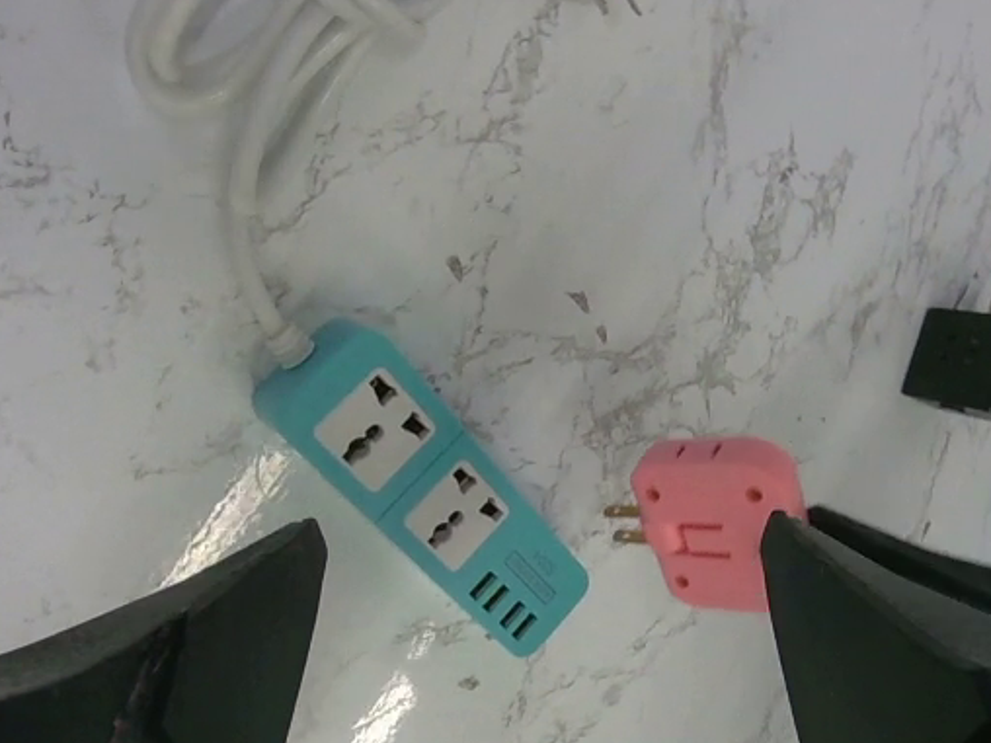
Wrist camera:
**Question:** If the power strip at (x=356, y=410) were turned to face toward the pink plug, which way would it face in the image, right or left? Answer in JSON.
**Answer:** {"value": "right"}

**Question:** Counting the pink plug and the power strip, how many lie further right in the image than the power strip: one or none? Answer in JSON.
**Answer:** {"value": "one"}

